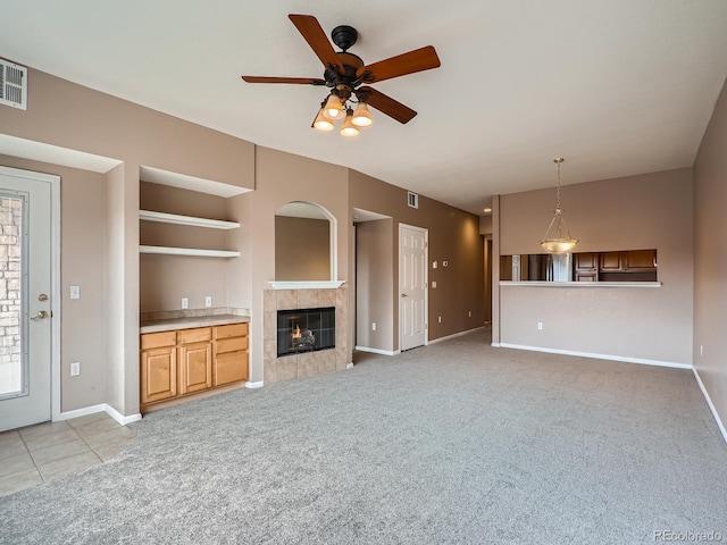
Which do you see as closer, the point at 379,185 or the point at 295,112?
the point at 295,112

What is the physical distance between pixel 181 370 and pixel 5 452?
4.31 feet

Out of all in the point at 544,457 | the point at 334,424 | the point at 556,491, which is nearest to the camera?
the point at 556,491

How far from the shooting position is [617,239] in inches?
224

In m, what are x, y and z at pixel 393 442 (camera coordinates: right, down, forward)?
(0.23, 1.29, 2.86)

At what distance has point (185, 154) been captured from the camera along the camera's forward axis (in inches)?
146

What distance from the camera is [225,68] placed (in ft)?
9.19

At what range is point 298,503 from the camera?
209 centimetres

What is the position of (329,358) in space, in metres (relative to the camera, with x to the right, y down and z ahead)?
(-0.44, 1.14, 4.97)

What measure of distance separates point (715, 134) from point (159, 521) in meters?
5.14

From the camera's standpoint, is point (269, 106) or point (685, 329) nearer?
point (269, 106)

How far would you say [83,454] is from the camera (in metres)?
2.72

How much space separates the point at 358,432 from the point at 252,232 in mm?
2492

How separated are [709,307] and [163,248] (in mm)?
5410

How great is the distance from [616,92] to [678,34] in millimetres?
743

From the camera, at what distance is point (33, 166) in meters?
3.23

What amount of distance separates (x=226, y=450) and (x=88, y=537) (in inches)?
38.1

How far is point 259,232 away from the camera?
4359mm

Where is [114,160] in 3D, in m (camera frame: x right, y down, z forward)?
(-2.18, -0.98, 3.28)

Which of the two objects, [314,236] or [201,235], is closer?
[201,235]

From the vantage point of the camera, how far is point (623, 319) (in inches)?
223

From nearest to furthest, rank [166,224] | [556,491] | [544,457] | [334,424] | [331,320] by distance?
[556,491]
[544,457]
[334,424]
[166,224]
[331,320]

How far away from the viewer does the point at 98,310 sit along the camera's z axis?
3584 millimetres
